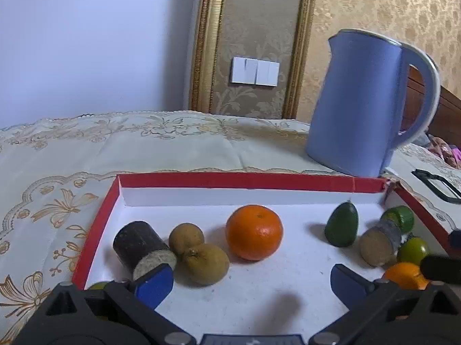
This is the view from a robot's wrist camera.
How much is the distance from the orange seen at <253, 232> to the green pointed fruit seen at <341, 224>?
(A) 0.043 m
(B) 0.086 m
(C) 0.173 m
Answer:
B
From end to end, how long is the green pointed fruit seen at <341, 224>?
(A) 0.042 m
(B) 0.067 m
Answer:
A
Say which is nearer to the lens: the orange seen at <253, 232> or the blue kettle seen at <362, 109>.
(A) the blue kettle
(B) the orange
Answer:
B
